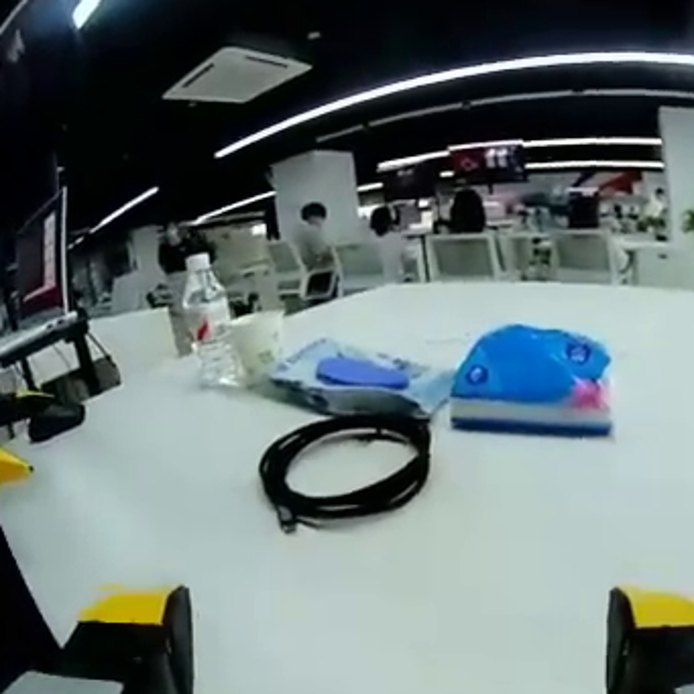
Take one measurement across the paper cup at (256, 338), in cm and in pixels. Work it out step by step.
True span ≈ 8.2 cm
Edge pixels: (256, 314), (256, 381)
Span in pixels = 381 - 314 = 67 px
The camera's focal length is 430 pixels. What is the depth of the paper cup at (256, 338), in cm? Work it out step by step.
Distance = focal length · true span / span in pixels = 430 · 8.2 / 67 = 52.6 cm
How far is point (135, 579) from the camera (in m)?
0.216
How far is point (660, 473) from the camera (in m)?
0.249
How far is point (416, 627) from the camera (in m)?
0.175
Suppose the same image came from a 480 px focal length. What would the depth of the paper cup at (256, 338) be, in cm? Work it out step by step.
Distance = focal length · true span / span in pixels = 480 · 8.2 / 67 = 58.7 cm
